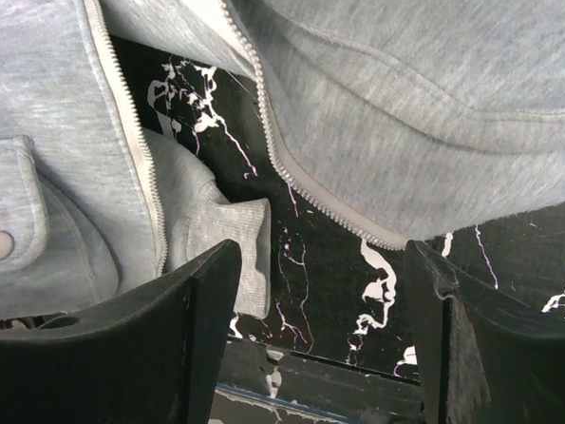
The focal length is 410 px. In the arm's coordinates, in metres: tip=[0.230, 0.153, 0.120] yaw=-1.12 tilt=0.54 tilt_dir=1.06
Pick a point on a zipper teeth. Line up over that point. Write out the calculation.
Zipper teeth: at (280, 169)
Spot straight below the gripper: (353, 201)
Error right in the image ≈ -0.027 m
Error up in the image ≈ 0.018 m
Image right, in the arm's axes = (cos(yaw), sin(yaw)) = (cos(-1.12), sin(-1.12)) = (0.436, -0.900)
Image up, in the arm's axes = (-sin(yaw), cos(yaw)) = (0.900, 0.436)
Move = error right × image right + error up × image up = -0.027 × (0.436, -0.900) + 0.018 × (0.900, 0.436) = (0.004, 0.032) m
Target = tip + move = (0.230, 0.153) + (0.004, 0.032) = (0.234, 0.185) m
Length of the move = √(0.004² + 0.032²) = 0.032 m
Lined up to begin with (within 0.02 m)? 0.032 ≥ 0.02, so no
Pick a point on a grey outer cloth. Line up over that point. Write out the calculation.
Grey outer cloth: at (48, 242)
Spot straight below the gripper: (353, 201)
Error right in the image ≈ -0.183 m
Error up in the image ≈ -0.045 m
Image right, in the arm's axes = (cos(yaw), sin(yaw)) = (cos(-1.12), sin(-1.12)) = (0.436, -0.900)
Image up, in the arm's axes = (-sin(yaw), cos(yaw)) = (0.900, 0.436)
Move = error right × image right + error up × image up = -0.183 × (0.436, -0.900) + (-0.045) × (0.900, 0.436) = (-0.120, 0.145) m
Target = tip + move = (0.230, 0.153) + (-0.120, 0.145) = (0.110, 0.298) m
Length of the move = √((-0.120)² + 0.145²) = 0.188 m
Lined up to begin with (within 0.02 m)? 0.188 ≥ 0.02, so no
